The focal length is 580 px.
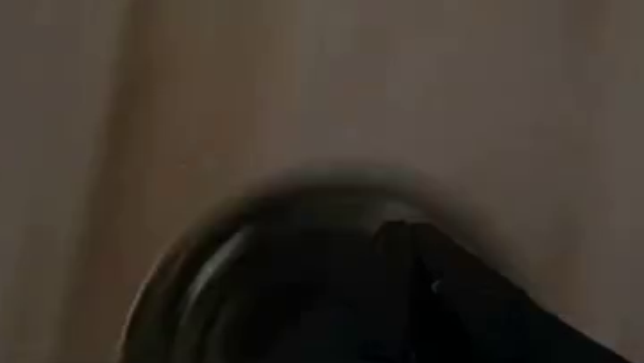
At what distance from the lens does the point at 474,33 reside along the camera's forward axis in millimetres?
162

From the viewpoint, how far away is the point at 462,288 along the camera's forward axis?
0.253 feet

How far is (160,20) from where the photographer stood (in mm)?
160

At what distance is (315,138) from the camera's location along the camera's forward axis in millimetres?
159

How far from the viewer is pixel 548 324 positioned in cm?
6.7

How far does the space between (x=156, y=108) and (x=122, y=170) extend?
0.74 inches

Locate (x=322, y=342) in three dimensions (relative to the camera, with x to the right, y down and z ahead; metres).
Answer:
(0.000, 0.017, 0.063)

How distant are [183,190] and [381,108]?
5.8cm

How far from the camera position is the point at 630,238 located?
159 millimetres

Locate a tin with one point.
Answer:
(262, 279)

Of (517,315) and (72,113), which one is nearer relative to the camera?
(517,315)

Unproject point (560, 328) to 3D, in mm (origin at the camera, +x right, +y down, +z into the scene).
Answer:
(28, 17, 66)

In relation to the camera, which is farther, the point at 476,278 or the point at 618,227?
the point at 618,227

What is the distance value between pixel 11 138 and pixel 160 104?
39mm

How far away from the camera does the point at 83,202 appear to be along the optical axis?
0.157 meters

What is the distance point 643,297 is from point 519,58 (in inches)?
3.01

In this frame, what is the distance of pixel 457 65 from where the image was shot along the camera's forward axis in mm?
161
